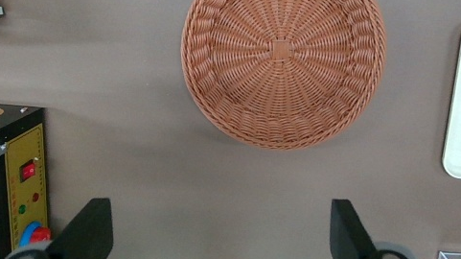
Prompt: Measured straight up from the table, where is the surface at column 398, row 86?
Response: 0.0 cm

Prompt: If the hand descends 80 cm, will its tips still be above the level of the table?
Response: no

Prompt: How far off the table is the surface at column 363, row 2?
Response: 5.4 cm

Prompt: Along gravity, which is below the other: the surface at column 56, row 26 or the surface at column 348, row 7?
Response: the surface at column 56, row 26

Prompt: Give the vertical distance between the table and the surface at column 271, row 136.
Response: 4.1 cm

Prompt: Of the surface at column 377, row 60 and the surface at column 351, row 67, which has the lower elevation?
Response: the surface at column 351, row 67

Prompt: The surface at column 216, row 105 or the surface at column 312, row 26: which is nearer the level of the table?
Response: the surface at column 312, row 26

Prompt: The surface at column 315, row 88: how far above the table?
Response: 1.5 cm

